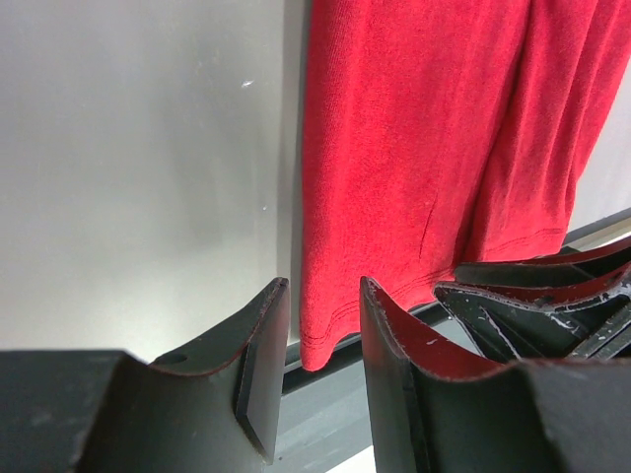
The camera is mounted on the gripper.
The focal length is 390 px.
Distance of the point at (x=287, y=30) from camera < 30 cm?
(1) Yes
(2) No
1
Distance of the point at (x=221, y=381) from camera < 13 cm?
(1) No
(2) Yes
2
Distance of the point at (x=578, y=331) from camera < 25 cm?
(1) No
(2) Yes
2
Distance of the point at (x=561, y=284) from camera < 39 cm?
(1) No
(2) Yes
2
Distance of the point at (x=397, y=38) from camera < 9.4 cm?
(1) No
(2) Yes
1
